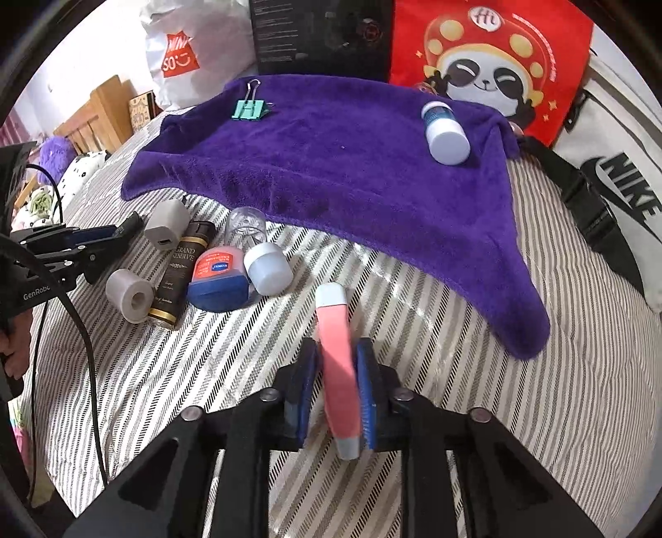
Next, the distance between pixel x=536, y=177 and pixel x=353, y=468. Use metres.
0.320 meters
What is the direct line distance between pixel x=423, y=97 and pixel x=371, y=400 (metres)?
0.289 meters
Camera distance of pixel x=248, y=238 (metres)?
0.159 meters
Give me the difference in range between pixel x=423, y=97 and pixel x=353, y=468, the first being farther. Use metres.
0.117 meters
